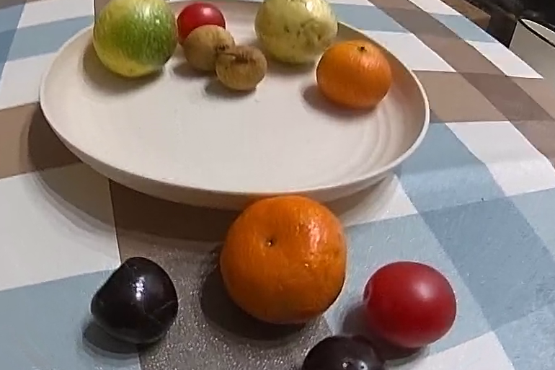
Input: In terms of actual size, which is smaller: the dark plum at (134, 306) or the green-yellow fruit at (134, 33)?
Output: the dark plum
Input: Down or up: in the picture, where is the green-yellow fruit at (134, 33) compared with the dark plum?
Output: up
Input: How should the cream plate at (170, 134) be displaced, using the camera's left/right, up/down and forward/back directions, so that it sits where the red tomato at (410, 303) is? A rough figure will do.
Output: 9 centimeters to the right, 7 centimeters down, 7 centimeters back
Input: In the picture, would the red tomato at (410, 303) be moved right or left to get to the dark plum?
Output: left
Input: Compared with the red tomato at (410, 303), is the green-yellow fruit at (134, 33) further right or left in the photo?
Output: left
Input: From the camera's viewpoint, does the dark plum sit closer or farther than the green-yellow fruit at (134, 33)?
Output: closer
